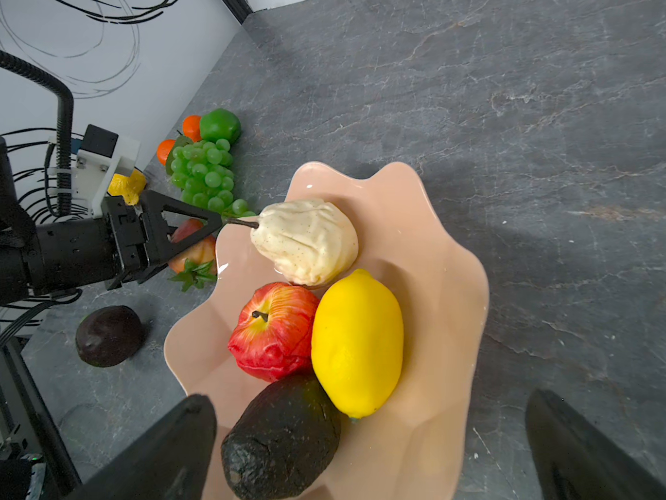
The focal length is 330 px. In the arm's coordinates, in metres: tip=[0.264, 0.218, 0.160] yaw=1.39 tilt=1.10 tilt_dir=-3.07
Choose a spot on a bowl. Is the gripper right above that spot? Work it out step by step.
Bowl: pixel (394, 472)
Spot straight below the gripper: (449, 423)
Offset right in the image ≈ -0.038 m
Offset up in the image ≈ -0.020 m
Image right, in the arm's axes = (cos(yaw), sin(yaw)) = (cos(1.39), sin(1.39)) = (0.180, 0.984)
Image up, in the arm's axes = (-sin(yaw), cos(yaw)) = (-0.984, 0.180)
Move = offset right × image right + offset up × image up = -0.038 × (0.180, 0.984) + (-0.020) × (-0.984, 0.180) = (0.013, -0.041) m
Goal = tip + move = (0.264, 0.218) + (0.013, -0.041) = (0.277, 0.177) m
Length of the move = √(0.013² + (-0.041)²) = 0.043 m
Lined up (within 0.02 m)? 0.043 ≥ 0.02, so no
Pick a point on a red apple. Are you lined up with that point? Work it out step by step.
Red apple: pixel (270, 340)
Spot straight below the gripper: (449, 423)
Offset right in the image ≈ -0.106 m
Offset up in the image ≈ 0.048 m
Image right, in the arm's axes = (cos(yaw), sin(yaw)) = (cos(1.39), sin(1.39)) = (0.180, 0.984)
Image up, in the arm's axes = (-sin(yaw), cos(yaw)) = (-0.984, 0.180)
Move = offset right × image right + offset up × image up = -0.106 × (0.180, 0.984) + 0.048 × (-0.984, 0.180) = (-0.066, -0.096) m
Goal = tip + move = (0.264, 0.218) + (-0.066, -0.096) = (0.198, 0.122) m
Length of the move = √((-0.066)² + (-0.096)²) = 0.116 m
Lined up (within 0.02 m)? 0.116 ≥ 0.02, so no
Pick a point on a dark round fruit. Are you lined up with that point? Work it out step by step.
Dark round fruit: pixel (112, 334)
Spot straight below the gripper: (449, 423)
Offset right in the image ≈ -0.359 m
Offset up in the image ≈ 0.090 m
Image right, in the arm's axes = (cos(yaw), sin(yaw)) = (cos(1.39), sin(1.39)) = (0.180, 0.984)
Image up, in the arm's axes = (-sin(yaw), cos(yaw)) = (-0.984, 0.180)
Move = offset right × image right + offset up × image up = -0.359 × (0.180, 0.984) + 0.090 × (-0.984, 0.180) = (-0.153, -0.337) m
Goal = tip + move = (0.264, 0.218) + (-0.153, -0.337) = (0.111, -0.119) m
Length of the move = √((-0.153)² + (-0.337)²) = 0.370 m
Lined up (within 0.02 m)? 0.370 ≥ 0.02, so no
